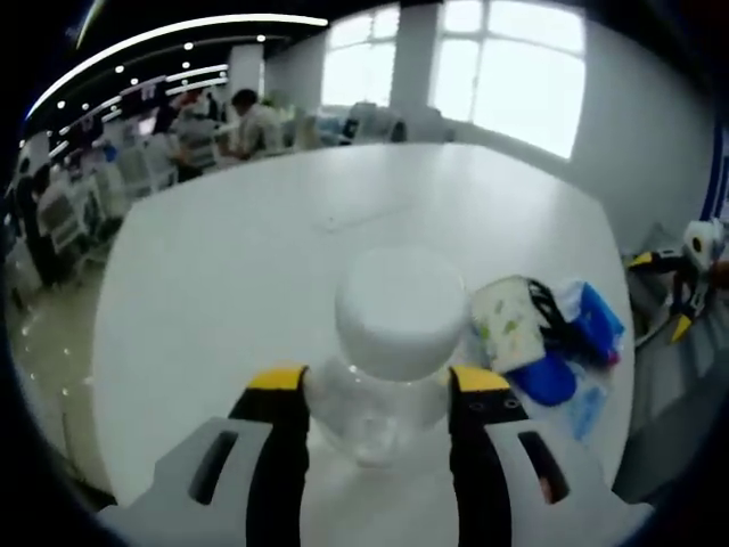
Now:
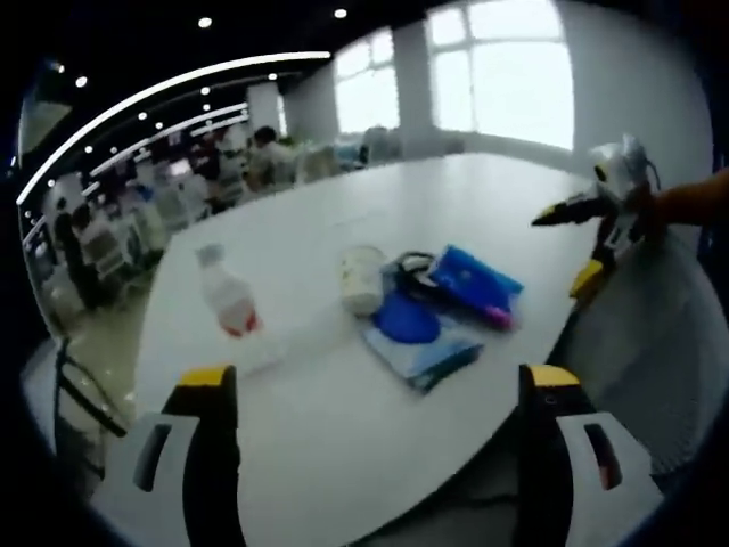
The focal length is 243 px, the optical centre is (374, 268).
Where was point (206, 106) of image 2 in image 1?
[186, 64]
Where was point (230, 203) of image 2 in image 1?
[198, 170]
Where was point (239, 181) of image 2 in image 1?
[211, 145]
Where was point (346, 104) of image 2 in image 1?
[334, 75]
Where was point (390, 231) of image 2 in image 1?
[452, 232]
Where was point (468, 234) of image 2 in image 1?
[532, 247]
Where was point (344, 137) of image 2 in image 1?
[326, 108]
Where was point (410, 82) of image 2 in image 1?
[410, 62]
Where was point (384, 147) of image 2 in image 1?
[374, 124]
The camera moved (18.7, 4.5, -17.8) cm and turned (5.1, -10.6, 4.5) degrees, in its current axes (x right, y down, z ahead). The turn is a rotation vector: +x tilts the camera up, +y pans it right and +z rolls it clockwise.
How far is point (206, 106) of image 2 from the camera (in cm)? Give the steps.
Match in image 1: (186, 64)
Lens distortion: too large to triangulate
Depth by eye ≈ 360.3 cm
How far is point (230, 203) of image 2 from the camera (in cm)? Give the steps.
Match in image 1: (198, 170)
Lens distortion: too large to triangulate
Depth by eye ≈ 224.2 cm
